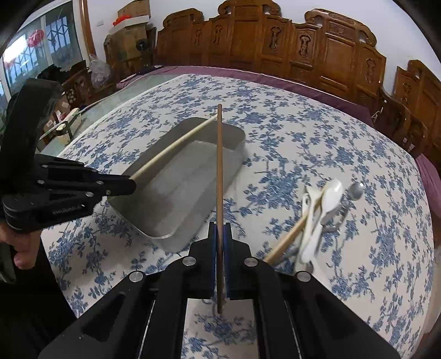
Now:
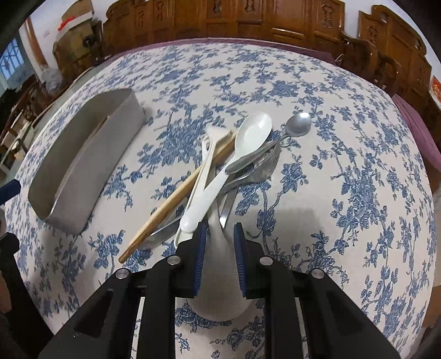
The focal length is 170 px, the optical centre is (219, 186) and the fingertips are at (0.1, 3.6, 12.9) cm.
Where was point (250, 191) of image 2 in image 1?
[328, 237]
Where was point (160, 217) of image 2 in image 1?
[281, 250]
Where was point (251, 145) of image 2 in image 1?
[330, 205]
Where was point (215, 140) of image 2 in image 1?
[313, 198]
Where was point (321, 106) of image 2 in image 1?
[368, 175]
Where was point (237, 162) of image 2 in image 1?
[325, 217]
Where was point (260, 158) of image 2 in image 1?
[335, 215]
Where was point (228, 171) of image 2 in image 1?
[321, 223]
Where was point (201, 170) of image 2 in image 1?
[307, 220]
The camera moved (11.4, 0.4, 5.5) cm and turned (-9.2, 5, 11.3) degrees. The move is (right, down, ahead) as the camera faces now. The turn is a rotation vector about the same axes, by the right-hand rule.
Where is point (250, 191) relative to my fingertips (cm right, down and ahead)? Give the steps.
Match in image 1: (328, 237)
Lens distortion: too large to triangulate
Estimated depth ≈ 15.9 cm
Right of the camera = (x - centre x) × depth / focal length = (250 - 219) × 15.9 / 170 = 2.9 cm
Down from the camera = (y - centre y) × depth / focal length = (191 - 186) × 15.9 / 170 = 0.5 cm
Offset = (right, down, depth) - fingertips = (2.9, 0.5, 15.9) - (0.1, 3.6, 12.9) = (2.8, -3.1, 3.0) cm
Between the fingers? no
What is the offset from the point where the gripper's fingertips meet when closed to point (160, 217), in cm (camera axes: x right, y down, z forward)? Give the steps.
Match in image 1: (281, 250)
Lens distortion: too large to triangulate
Estimated depth ≈ 13.5 cm
Right of the camera ≈ -5.0 cm
Down from the camera ≈ 2.6 cm
Offset = (right, down, depth) - fingertips = (-5.0, 2.6, 13.5) - (0.1, 3.6, 12.9) = (-5.1, -1.0, 0.6) cm
Between the fingers? no
